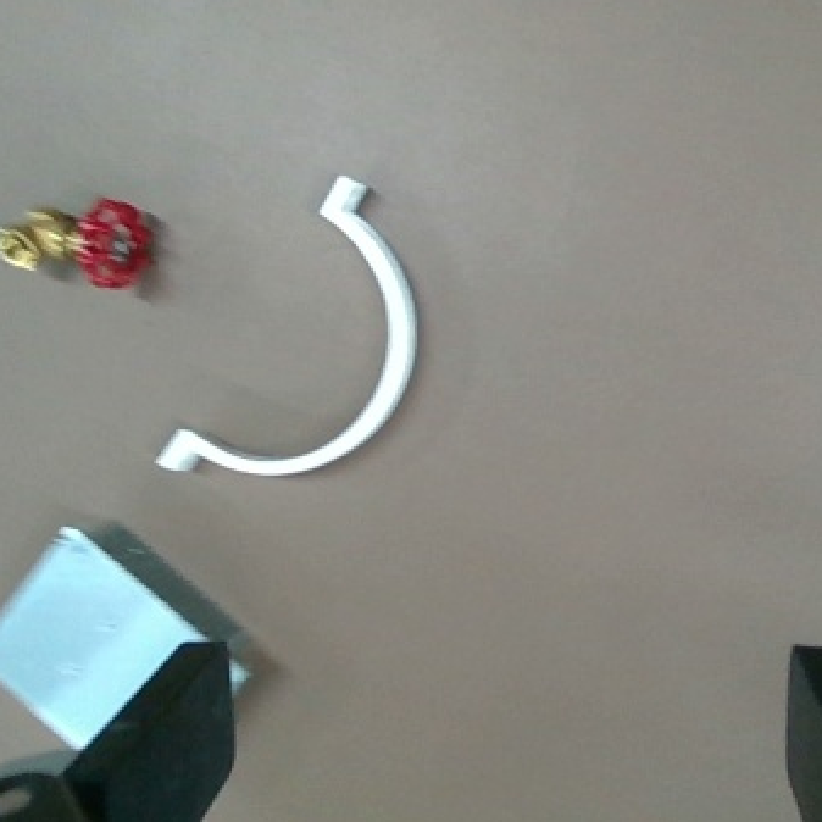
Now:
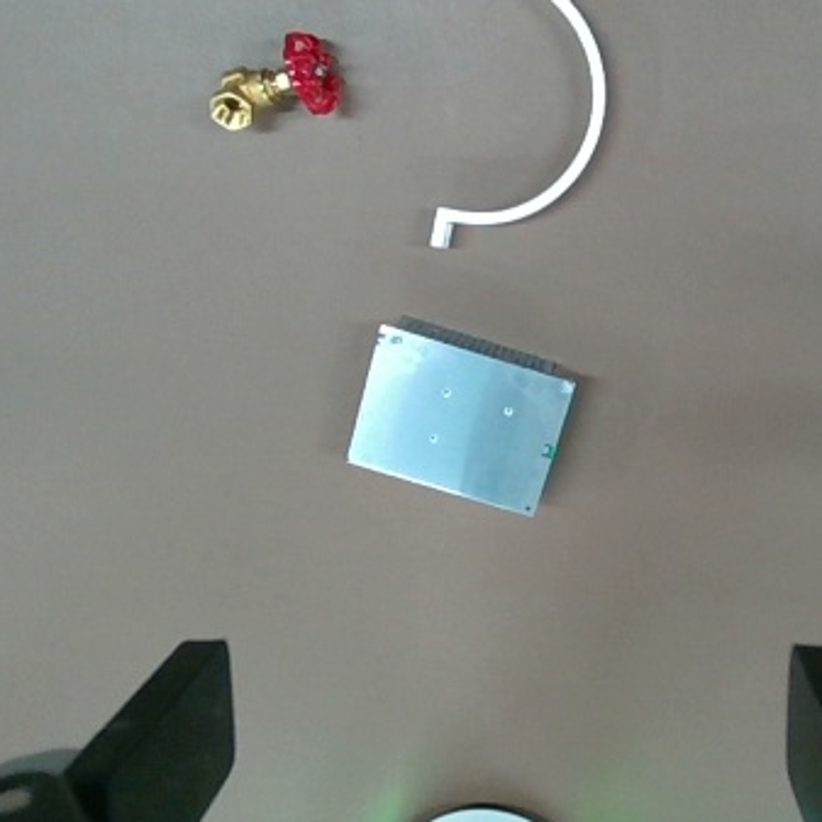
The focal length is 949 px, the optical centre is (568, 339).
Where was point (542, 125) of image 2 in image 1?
[331, 387]
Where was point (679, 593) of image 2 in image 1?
out of view
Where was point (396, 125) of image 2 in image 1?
[187, 326]
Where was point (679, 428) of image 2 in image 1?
[352, 760]
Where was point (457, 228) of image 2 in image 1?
[199, 458]
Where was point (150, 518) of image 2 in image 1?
out of view
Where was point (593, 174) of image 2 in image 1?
[364, 457]
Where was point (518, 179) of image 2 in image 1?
[284, 430]
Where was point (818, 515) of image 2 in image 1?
out of view
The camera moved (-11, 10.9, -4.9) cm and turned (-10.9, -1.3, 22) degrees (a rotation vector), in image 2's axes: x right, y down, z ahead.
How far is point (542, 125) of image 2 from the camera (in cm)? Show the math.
Match in image 1: (331, 387)
Lens distortion: small
Without the rotation = (331, 387) rotated by (10.9, 1.3, -22) degrees = (354, 292)
Parallax in x = 354 - 542 = -188 px
Pixels from centre = 354 - 568 = -214 px
Depth = (focal length * move right - pixels from centre * move ahead) / parallax = (949 * (-11) - (-214) * (-4.9)) / (-188) = (-10439 - 1048.6) / (-188) = -11487.6 / (-188) = 61.1 cm
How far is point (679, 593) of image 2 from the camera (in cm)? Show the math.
Match in image 1: out of view, so can't triangulate
Depth by eye: about 68.0 cm
